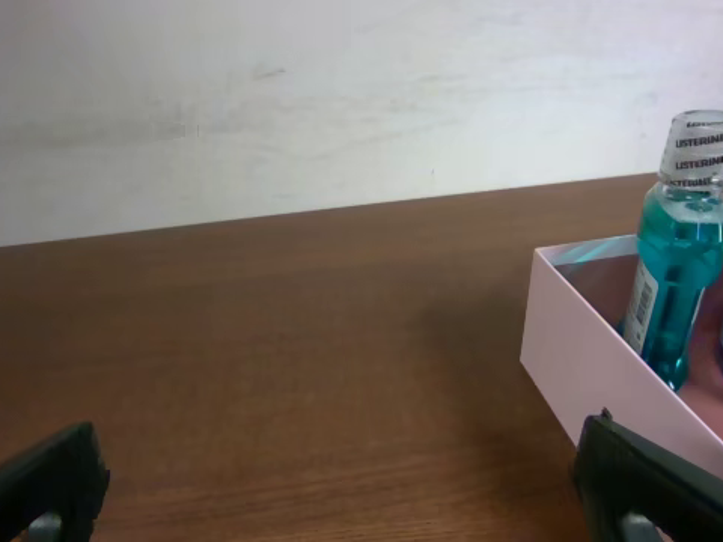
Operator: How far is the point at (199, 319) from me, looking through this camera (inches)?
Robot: 17.1in
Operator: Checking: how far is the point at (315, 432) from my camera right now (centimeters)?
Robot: 31.5cm
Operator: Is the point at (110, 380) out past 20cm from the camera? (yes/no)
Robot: yes
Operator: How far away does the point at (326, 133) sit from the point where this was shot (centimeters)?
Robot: 58.9cm
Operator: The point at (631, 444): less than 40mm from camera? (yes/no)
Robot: no
